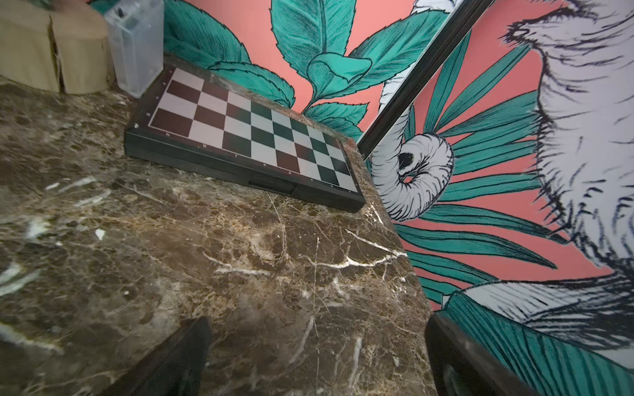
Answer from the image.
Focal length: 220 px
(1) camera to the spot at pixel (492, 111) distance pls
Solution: 0.349 meters
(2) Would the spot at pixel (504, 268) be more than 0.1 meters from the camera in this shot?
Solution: Yes
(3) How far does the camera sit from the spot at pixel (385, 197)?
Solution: 0.511 meters
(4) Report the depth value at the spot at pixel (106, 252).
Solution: 0.156 meters
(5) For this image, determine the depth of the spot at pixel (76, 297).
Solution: 0.135 meters
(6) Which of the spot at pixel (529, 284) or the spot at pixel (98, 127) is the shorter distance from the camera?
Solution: The spot at pixel (98, 127)
